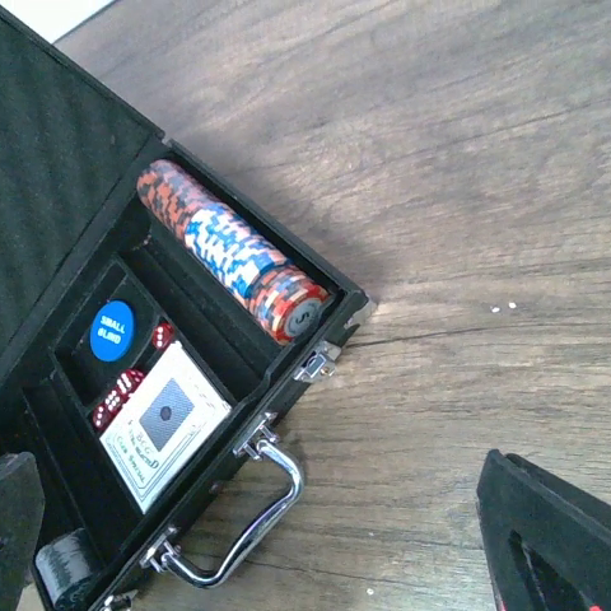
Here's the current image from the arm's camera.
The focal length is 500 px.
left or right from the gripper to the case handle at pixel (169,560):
left
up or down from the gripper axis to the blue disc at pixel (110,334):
down
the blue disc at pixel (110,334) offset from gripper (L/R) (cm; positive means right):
-11.6
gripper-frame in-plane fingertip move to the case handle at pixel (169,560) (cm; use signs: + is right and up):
(-5.1, -19.0)
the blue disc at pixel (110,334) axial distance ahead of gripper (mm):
270
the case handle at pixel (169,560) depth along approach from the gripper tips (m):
0.129
